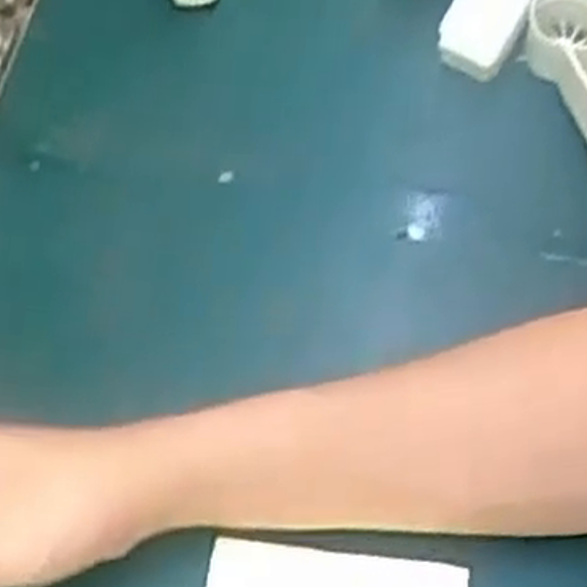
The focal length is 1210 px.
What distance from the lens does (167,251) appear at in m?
0.578

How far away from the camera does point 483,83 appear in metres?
0.612

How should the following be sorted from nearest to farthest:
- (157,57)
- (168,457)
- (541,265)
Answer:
(168,457) → (541,265) → (157,57)

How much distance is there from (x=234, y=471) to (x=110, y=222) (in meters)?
0.166

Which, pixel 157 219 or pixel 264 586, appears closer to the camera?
pixel 264 586

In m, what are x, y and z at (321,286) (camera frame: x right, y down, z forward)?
(0.013, -0.003, 0.574)

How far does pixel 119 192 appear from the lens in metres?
0.591

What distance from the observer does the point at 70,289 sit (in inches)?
22.44

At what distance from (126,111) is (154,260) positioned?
88mm

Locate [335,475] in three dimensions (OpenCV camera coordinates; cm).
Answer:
(1.6, 7.0, 46.8)

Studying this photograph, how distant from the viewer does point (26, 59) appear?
0.634 m

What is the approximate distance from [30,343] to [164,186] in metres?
0.100

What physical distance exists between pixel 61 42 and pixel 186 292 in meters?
0.162

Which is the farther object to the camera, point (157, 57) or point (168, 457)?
point (157, 57)

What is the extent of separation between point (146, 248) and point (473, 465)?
0.198 m

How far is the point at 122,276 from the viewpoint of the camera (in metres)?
0.573

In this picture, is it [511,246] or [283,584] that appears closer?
[283,584]

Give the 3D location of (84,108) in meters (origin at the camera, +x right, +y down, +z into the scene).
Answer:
(-0.104, -0.092, 0.614)

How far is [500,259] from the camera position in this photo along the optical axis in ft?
1.873

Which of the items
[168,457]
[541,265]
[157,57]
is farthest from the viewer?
[157,57]

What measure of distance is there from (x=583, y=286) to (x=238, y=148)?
0.182 meters

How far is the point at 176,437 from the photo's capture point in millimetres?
469

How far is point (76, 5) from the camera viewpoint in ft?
2.149
